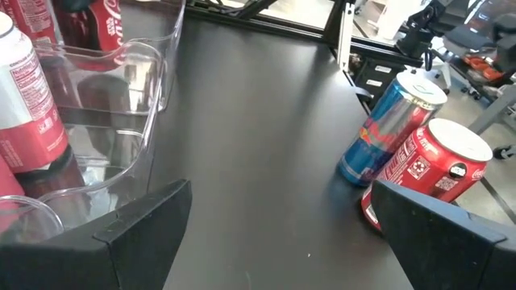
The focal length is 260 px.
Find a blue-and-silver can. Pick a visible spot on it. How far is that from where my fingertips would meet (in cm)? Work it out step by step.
Where the fingertips would meet: at (284, 193), depth: about 11.0 cm
Blue-and-silver can: at (387, 130), depth: about 27.1 cm
Ahead = object depth - fingertip depth = 27.1 - 11.0 = 16.1 cm
Right of the fingertips: about 12.2 cm
Down from the fingertips: about -3.7 cm
Straight-line distance = sqrt(ahead^2 + right^2 + down^2) = sqrt(16.1^2 + 12.2^2 + (-3.7)^2) = 20.5 cm
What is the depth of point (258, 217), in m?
0.266
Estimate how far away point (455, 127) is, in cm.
23.4
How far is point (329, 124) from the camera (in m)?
0.415
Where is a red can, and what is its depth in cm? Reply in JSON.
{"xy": [427, 170], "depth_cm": 22.1}
